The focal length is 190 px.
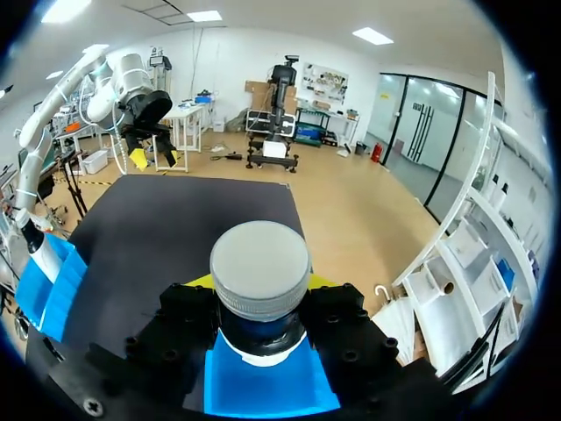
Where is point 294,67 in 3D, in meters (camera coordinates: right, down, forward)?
(0.526, -2.969, 3.147)

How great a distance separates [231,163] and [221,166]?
0.531ft

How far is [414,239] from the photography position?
5.471 feet

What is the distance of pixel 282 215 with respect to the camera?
1.751 ft

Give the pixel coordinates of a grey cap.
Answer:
(260, 264)

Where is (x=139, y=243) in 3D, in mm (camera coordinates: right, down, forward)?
(-318, 93, 364)

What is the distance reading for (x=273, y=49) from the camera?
2.868 meters

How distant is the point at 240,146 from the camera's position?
3001mm

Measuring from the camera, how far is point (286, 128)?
10.589ft

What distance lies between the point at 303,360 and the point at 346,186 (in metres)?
2.446

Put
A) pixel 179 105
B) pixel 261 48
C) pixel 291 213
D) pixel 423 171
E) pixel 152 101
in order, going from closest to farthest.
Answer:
1. pixel 152 101
2. pixel 291 213
3. pixel 179 105
4. pixel 423 171
5. pixel 261 48

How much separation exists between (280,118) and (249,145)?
741 mm

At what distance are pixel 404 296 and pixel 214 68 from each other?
4.646 metres

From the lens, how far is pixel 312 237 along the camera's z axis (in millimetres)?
1571

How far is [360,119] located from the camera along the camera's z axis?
12.791 ft

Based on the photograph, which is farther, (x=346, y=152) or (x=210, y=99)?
(x=346, y=152)

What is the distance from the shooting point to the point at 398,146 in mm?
3064

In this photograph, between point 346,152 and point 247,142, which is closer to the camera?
point 247,142
